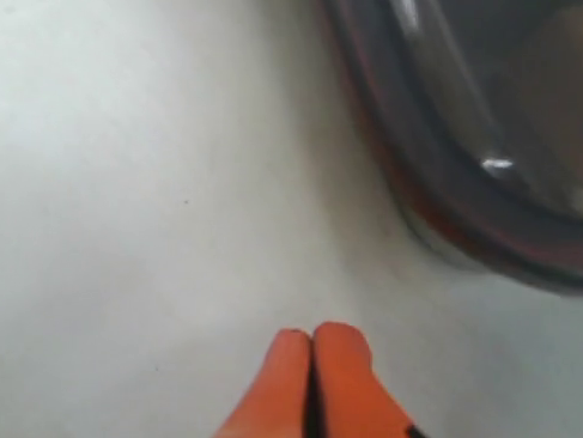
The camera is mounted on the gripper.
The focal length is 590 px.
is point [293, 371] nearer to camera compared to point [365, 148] Yes.
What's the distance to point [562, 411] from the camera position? 16.6 centimeters.
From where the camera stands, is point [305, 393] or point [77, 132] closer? Point [305, 393].
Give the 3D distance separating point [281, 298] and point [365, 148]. 5.3 centimeters.
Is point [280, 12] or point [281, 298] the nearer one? Point [281, 298].
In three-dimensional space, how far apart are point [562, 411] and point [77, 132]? 15.3 centimeters.
